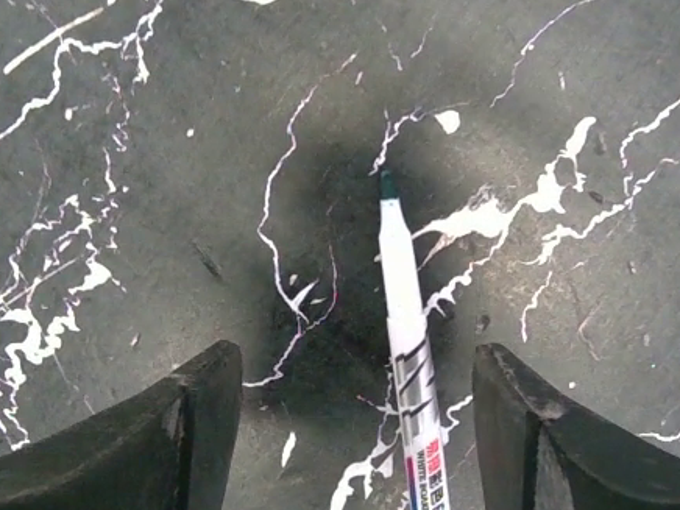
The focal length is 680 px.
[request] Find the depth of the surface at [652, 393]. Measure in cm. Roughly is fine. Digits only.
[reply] 17
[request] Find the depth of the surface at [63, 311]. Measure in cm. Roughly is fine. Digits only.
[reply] 18
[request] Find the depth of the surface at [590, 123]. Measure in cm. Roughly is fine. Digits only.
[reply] 17
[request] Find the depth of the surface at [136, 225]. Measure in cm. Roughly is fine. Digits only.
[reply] 17
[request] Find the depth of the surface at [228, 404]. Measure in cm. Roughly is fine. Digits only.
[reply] 14
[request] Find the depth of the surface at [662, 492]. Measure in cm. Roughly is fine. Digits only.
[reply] 6
